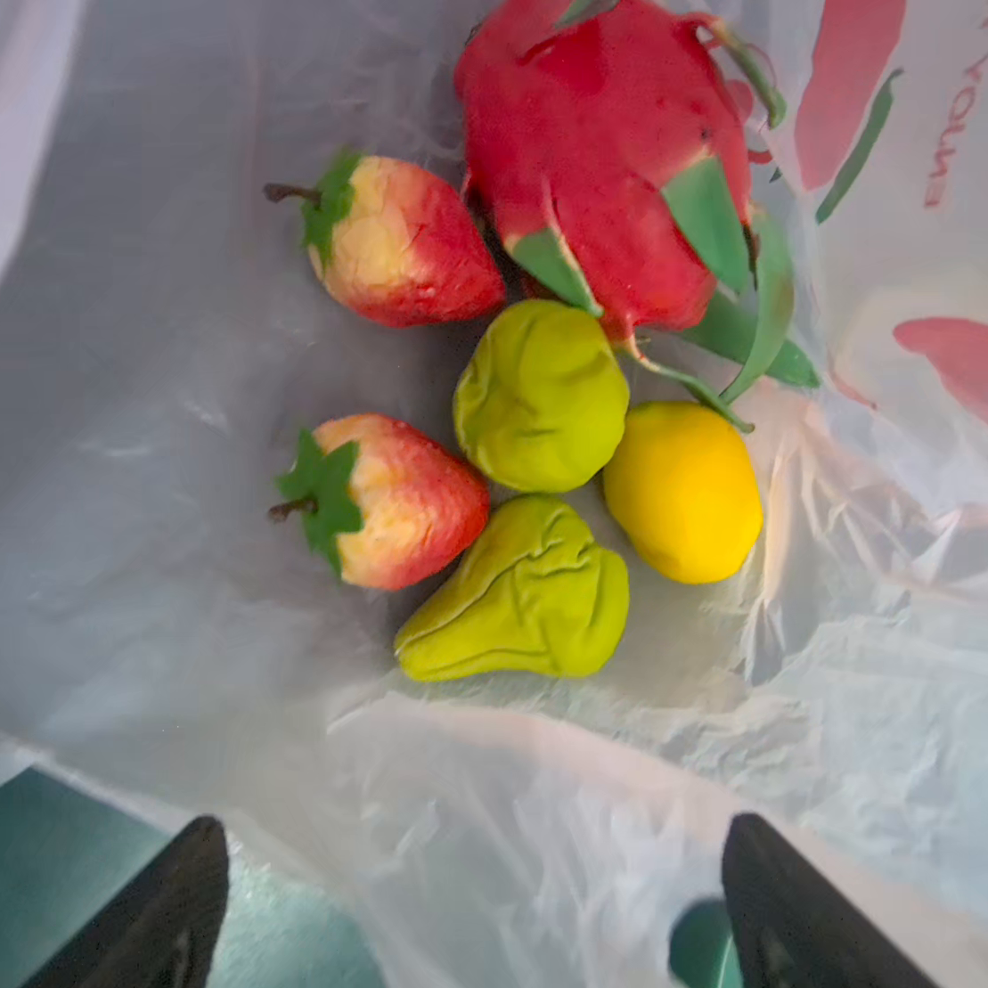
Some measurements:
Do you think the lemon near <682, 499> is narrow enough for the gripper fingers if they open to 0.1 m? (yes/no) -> yes
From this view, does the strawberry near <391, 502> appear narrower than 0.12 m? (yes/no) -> yes
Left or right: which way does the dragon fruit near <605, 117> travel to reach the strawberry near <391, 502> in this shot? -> left
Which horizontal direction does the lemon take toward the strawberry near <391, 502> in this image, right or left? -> left
